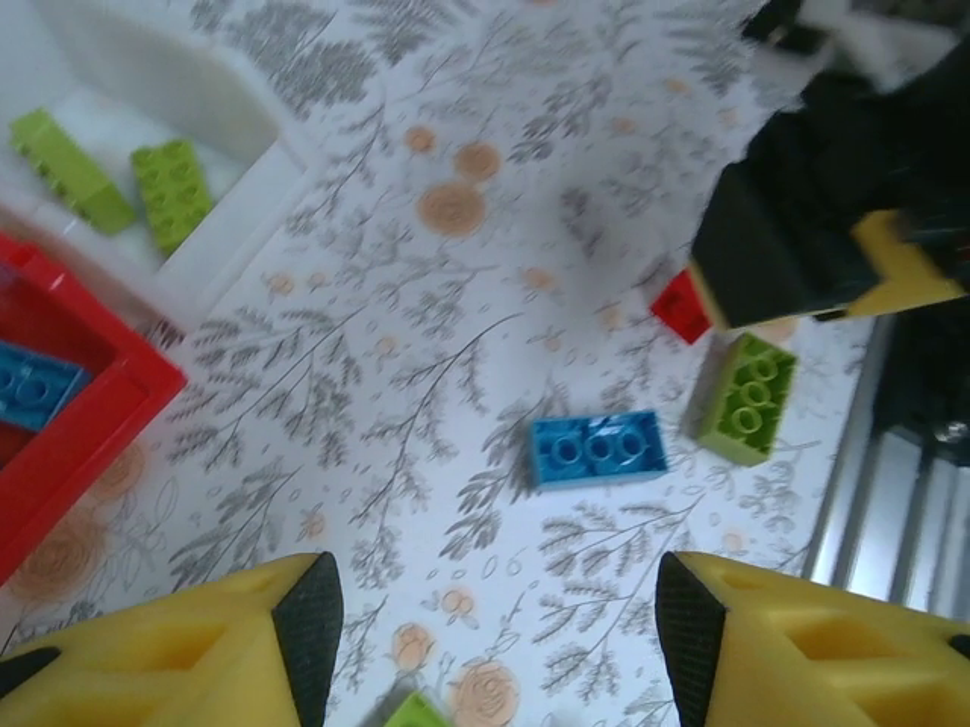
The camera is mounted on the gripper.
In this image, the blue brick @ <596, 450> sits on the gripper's right.
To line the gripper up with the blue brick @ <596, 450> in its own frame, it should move 5.0 cm right and 9.3 cm down.
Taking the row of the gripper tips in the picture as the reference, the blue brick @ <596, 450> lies above it.
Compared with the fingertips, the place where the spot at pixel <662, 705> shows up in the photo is lower.
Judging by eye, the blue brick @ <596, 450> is 29.0 cm from the camera.
